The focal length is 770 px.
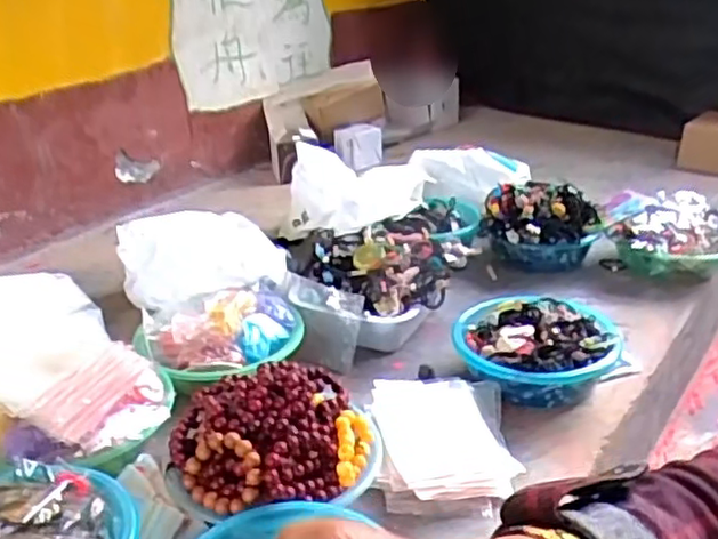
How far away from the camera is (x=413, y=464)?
2.868 feet

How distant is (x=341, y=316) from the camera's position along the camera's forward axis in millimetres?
1137

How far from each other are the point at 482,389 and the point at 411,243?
11.97 inches

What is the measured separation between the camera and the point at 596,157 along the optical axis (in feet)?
6.860

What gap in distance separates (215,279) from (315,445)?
0.668m

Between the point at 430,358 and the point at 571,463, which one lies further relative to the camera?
the point at 430,358

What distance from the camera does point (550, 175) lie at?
2.055m

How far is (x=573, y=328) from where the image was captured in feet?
3.452

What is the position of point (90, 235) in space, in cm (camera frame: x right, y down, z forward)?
(-59.8, -7.5, 170.9)

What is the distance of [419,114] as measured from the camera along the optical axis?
7.479 feet

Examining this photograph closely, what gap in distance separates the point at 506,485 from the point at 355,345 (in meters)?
0.345

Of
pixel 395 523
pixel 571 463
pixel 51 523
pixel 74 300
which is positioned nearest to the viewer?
pixel 51 523

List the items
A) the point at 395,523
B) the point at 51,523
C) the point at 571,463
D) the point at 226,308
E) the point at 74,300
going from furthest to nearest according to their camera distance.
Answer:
the point at 74,300 > the point at 226,308 > the point at 571,463 > the point at 395,523 > the point at 51,523

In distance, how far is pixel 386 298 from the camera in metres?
1.147

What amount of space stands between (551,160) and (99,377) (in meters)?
1.492

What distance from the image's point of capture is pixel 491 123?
7.952ft

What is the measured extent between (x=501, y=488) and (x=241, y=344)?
39.8 centimetres

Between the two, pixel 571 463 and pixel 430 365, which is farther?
pixel 430 365

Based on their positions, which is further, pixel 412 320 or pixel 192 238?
pixel 192 238

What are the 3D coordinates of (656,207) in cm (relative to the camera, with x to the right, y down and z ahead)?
(54.2, -11.3, 139.6)

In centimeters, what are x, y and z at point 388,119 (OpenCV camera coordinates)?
(8.4, -42.4, 216.9)

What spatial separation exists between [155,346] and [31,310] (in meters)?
0.239

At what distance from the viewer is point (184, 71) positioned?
6.440 ft
